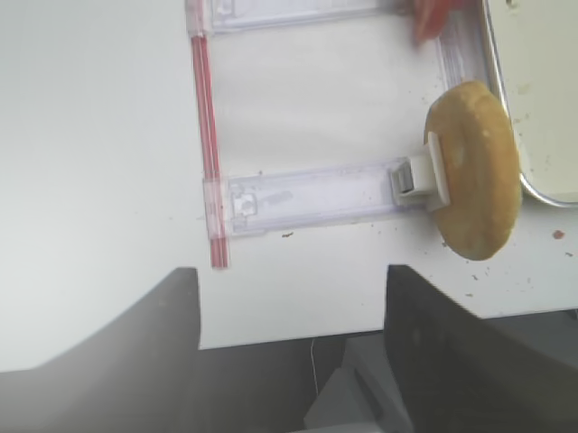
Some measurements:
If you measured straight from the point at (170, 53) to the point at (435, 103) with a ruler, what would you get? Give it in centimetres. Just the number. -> 17.5
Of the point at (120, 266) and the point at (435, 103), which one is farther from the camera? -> point at (120, 266)
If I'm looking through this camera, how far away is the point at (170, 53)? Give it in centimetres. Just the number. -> 29.8
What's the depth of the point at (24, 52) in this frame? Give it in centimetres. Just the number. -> 29.9
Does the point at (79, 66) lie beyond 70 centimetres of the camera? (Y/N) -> N
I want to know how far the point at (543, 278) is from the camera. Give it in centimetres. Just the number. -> 27.8
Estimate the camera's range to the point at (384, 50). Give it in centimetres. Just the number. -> 29.8
